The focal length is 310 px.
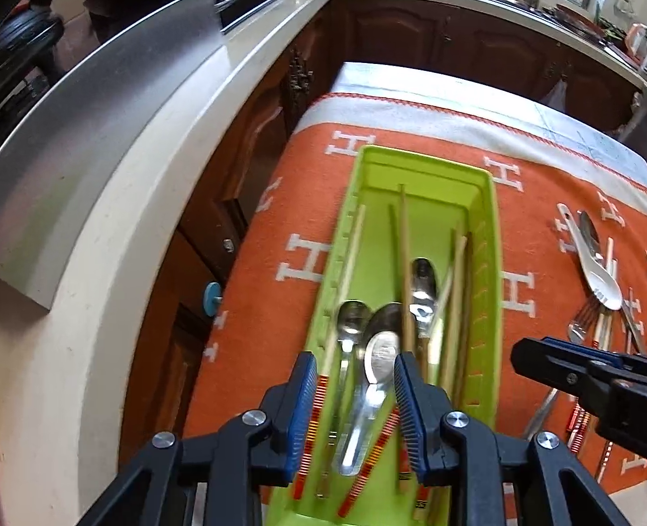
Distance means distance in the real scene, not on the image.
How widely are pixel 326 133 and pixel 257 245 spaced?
0.508 feet

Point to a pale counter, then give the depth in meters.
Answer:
(120,227), 0.157 meters

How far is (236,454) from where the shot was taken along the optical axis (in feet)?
0.20

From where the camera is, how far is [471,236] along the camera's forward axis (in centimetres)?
24.1

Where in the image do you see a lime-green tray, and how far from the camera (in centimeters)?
[484,227], 21.9 centimeters

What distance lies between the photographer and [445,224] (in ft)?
0.83

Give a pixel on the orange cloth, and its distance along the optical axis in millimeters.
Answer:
(303, 207), 271 millimeters

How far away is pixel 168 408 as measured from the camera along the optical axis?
0.23 meters

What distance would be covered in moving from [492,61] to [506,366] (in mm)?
916

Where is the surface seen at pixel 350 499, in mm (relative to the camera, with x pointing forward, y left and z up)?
(154, -14, -153)

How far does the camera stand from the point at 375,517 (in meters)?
0.15

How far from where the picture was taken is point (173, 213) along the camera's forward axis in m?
0.19

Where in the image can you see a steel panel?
[70,157]

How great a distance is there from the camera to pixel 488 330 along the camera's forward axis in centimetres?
17.4

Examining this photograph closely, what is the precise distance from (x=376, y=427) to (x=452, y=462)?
0.434ft

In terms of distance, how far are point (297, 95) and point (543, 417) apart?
58.3cm

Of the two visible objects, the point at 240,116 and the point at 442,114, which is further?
the point at 442,114

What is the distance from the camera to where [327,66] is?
725 millimetres

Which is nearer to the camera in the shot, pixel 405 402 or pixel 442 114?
pixel 405 402

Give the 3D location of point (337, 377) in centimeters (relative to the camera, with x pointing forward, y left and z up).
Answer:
(19.6, -0.8, -7.7)

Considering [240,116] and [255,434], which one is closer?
[255,434]
